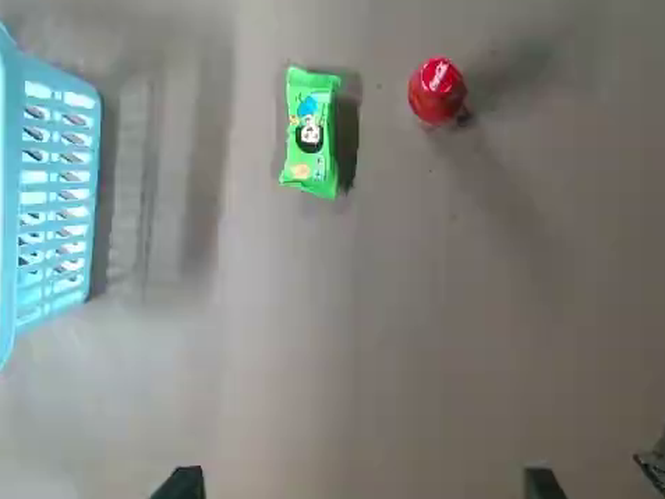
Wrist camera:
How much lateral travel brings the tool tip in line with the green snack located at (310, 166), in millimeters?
left: 83
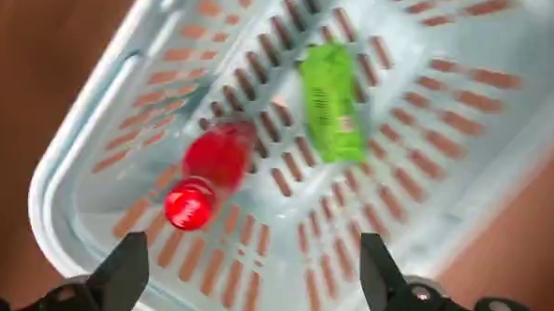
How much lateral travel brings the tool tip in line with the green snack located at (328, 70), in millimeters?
right: 54
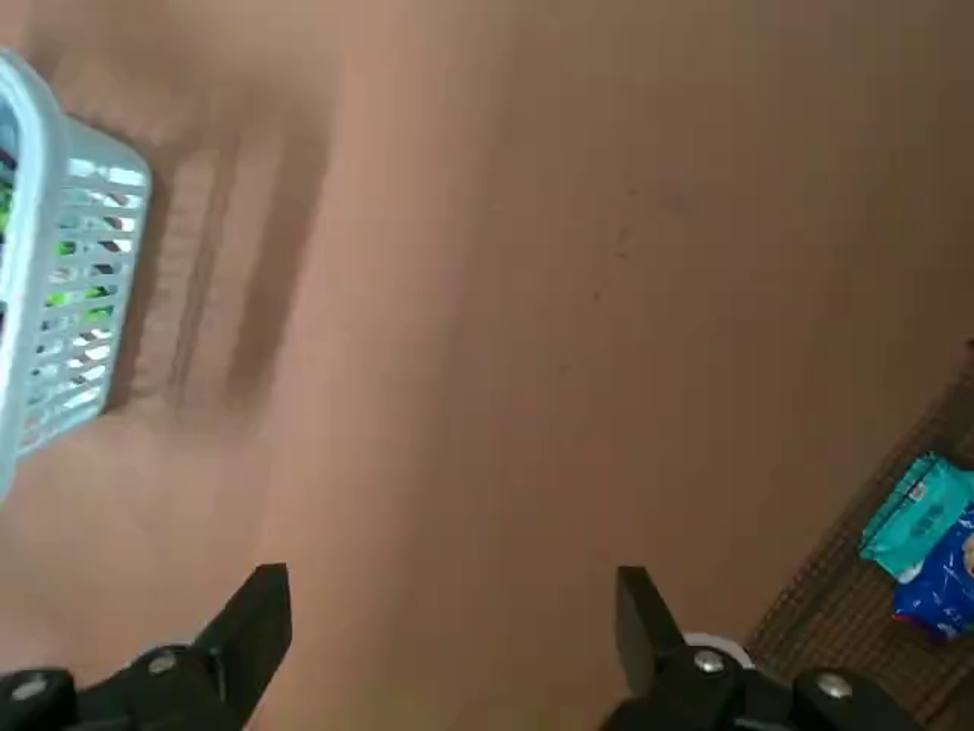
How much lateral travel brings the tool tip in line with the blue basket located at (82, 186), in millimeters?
left: 271
